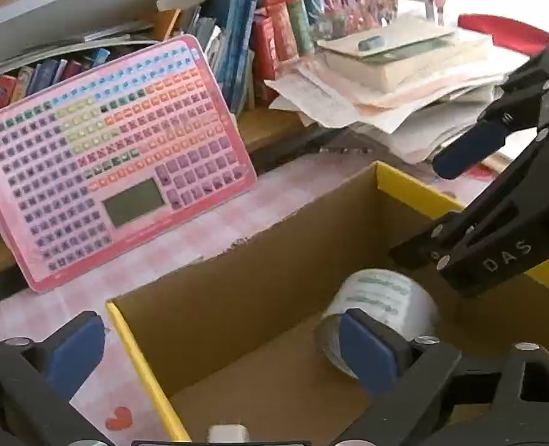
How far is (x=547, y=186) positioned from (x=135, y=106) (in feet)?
1.569

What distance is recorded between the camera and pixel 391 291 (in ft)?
0.980

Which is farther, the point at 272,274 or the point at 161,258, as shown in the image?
the point at 161,258

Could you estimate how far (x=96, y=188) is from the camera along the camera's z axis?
19.86 inches

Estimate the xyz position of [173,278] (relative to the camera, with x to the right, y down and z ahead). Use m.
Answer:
(-0.067, 0.037, 0.302)

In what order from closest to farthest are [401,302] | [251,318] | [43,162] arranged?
[401,302] → [251,318] → [43,162]

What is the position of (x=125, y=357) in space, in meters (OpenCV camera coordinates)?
(-0.135, 0.125, 0.395)

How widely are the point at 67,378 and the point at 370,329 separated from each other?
0.272 ft

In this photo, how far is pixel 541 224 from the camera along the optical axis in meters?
0.132

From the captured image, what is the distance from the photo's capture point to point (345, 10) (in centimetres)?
67.4

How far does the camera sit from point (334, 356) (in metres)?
0.340

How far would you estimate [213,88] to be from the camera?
1.832 ft

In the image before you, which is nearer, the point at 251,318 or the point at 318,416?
the point at 318,416

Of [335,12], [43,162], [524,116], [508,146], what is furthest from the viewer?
[335,12]

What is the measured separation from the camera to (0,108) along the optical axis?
473 millimetres

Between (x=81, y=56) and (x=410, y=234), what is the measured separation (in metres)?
0.434

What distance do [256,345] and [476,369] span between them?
0.307 metres

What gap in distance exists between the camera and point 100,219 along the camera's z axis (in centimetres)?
50.8

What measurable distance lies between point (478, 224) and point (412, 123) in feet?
1.251

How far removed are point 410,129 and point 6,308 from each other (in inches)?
20.55

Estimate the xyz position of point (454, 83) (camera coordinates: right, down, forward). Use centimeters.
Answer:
(22.1, -16.5, 50.7)

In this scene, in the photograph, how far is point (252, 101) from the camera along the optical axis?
2.223 ft

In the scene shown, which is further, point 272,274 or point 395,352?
point 272,274
